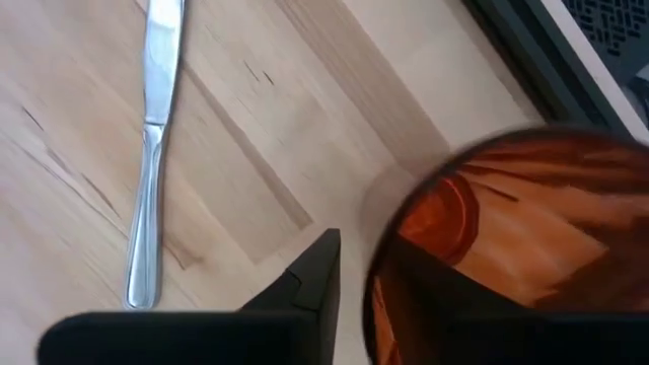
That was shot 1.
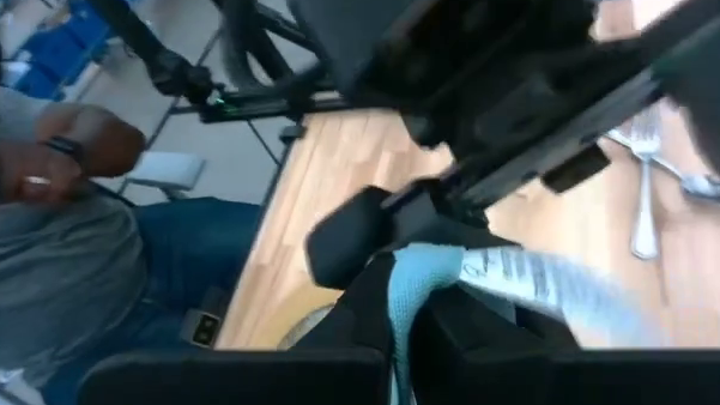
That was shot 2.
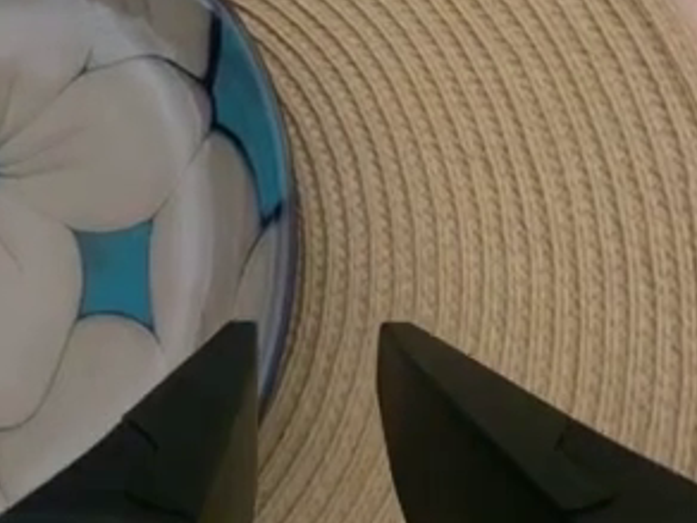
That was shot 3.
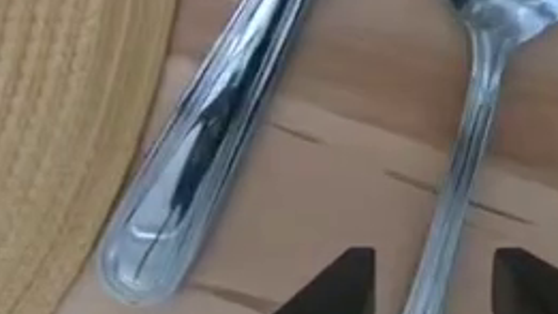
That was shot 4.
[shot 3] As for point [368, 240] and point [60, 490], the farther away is point [368, 240].
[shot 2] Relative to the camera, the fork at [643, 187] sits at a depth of 446mm.
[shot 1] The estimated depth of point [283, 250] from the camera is 192mm.
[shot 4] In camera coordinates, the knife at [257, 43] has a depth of 142mm.
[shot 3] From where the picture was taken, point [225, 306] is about 170mm away.
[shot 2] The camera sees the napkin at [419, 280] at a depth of 84mm.
